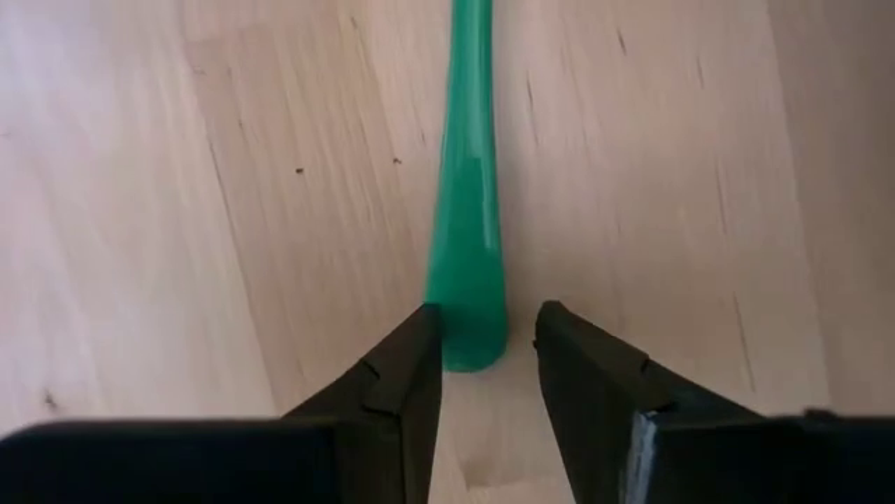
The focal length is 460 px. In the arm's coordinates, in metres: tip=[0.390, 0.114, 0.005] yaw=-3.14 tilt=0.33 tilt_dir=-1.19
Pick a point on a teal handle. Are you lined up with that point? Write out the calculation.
Teal handle: at (464, 287)
Spot straight below the gripper: (489, 324)
Error right in the image ~ -0.006 m
Error up in the image ~ 0.009 m
Image right, in the arm's axes = (cos(yaw), sin(yaw)) = (cos(-3.14), sin(-3.14)) = (-1.000, -0.002)
Image up, in the arm's axes = (-sin(yaw), cos(yaw)) = (0.002, -1.000)
Move = error right * image right + error up * image up = -0.006 * (-1.000, -0.002) + 0.009 * (0.002, -1.000) = (0.006, -0.009) m
New position = tip + move = (0.390, 0.114) + (0.006, -0.009) = (0.396, 0.105) m
Length of the move = sqrt(0.006**2 + (-0.009)**2) = 0.011 m
Lined up (within 0.02 m)? 0.011 < 0.02, so yes
